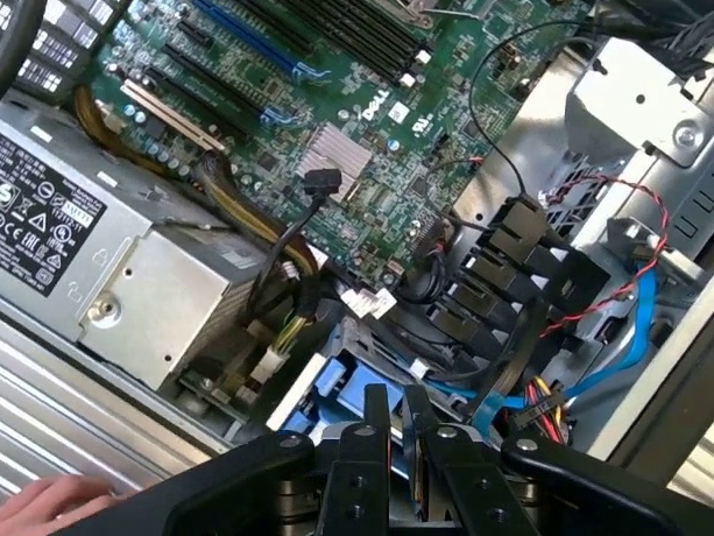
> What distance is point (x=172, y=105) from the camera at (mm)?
Somewhere near 344 mm.
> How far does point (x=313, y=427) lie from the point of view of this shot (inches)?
Roughly 8.9 in from the viewpoint.
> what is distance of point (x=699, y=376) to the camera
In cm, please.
It's 21.2 cm away.
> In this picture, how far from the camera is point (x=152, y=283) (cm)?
Looks like 20.8 cm.
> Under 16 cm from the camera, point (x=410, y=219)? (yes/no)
No.
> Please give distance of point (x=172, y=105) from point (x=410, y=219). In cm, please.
Close to 19.9 cm.
